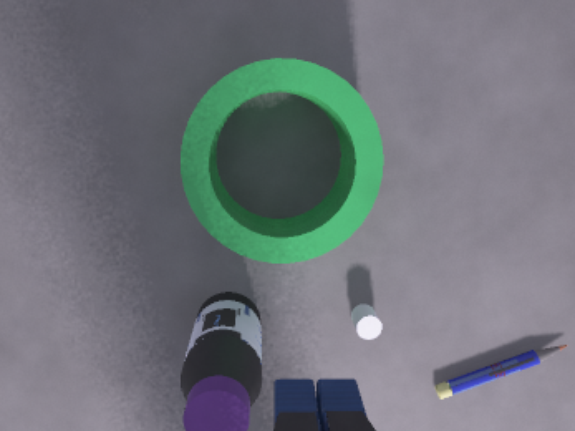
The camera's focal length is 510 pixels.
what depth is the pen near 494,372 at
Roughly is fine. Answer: 34 cm
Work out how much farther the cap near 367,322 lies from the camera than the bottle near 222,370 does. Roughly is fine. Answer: 8 cm
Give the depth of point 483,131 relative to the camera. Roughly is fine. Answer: 32 cm
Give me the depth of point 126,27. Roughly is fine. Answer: 29 cm
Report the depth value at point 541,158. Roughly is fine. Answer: 32 cm
